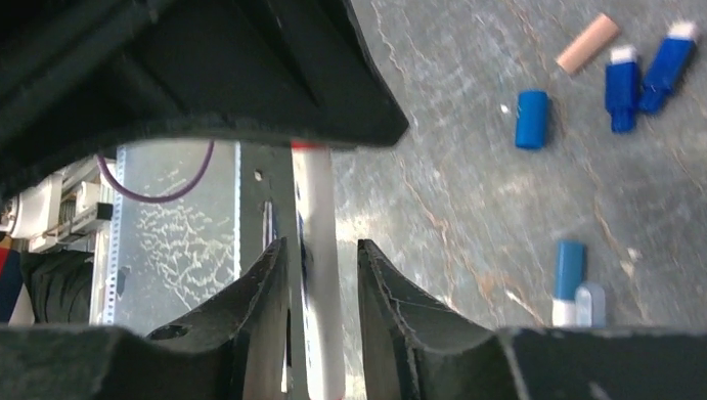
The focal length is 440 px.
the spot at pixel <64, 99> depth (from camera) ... 8.3 centimetres
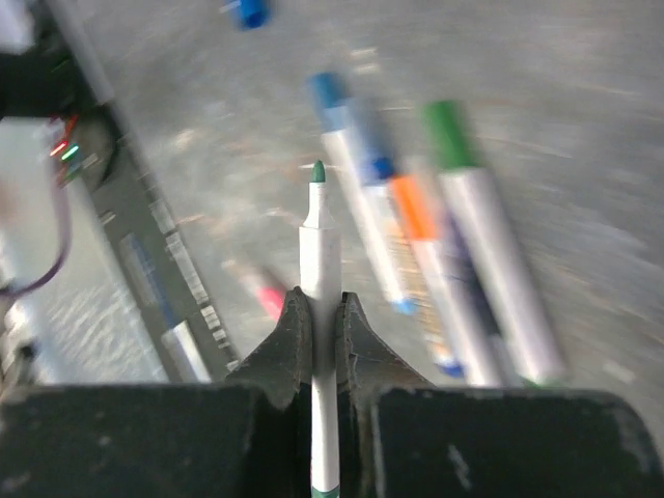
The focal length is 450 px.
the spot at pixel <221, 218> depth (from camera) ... 30.9 centimetres
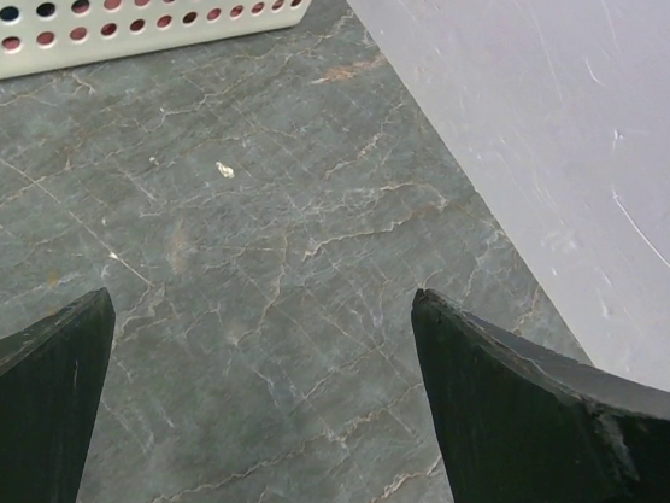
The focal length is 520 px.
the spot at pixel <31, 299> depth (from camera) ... 18.0 centimetres
